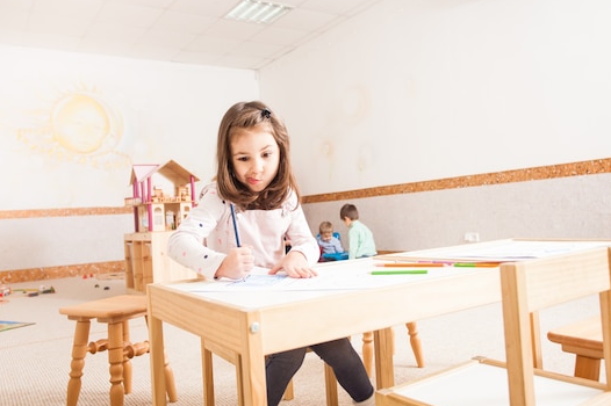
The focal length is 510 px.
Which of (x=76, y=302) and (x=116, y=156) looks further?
(x=116, y=156)

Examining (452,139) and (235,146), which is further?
(452,139)

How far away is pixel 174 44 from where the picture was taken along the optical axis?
6080 mm

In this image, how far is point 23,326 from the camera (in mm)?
3303

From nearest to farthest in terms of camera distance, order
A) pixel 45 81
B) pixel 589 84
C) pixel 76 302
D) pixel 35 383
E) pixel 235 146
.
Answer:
pixel 235 146 → pixel 35 383 → pixel 589 84 → pixel 76 302 → pixel 45 81

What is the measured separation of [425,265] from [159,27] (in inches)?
204

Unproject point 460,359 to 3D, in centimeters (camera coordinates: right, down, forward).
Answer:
(62, 63, 204)

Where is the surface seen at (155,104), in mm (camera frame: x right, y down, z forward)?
(-1937, -1267, 6613)

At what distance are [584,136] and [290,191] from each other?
2.93 m

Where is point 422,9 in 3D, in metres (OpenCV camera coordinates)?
(1.09, -1.80, 4.69)

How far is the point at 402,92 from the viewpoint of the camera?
4.96m

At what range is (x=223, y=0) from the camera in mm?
4918

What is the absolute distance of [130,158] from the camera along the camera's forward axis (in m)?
6.39

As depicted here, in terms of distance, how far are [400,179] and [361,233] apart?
771mm

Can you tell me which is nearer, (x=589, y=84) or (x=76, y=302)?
(x=589, y=84)

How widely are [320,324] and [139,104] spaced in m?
6.31

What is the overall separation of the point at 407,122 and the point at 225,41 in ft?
8.27

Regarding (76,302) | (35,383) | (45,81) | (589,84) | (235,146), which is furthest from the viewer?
(45,81)

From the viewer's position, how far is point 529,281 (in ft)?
2.24

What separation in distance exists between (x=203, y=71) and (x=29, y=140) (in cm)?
235

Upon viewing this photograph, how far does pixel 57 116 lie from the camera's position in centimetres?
600

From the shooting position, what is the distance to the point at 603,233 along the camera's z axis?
344 cm

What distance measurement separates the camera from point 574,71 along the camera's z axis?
3.53 meters
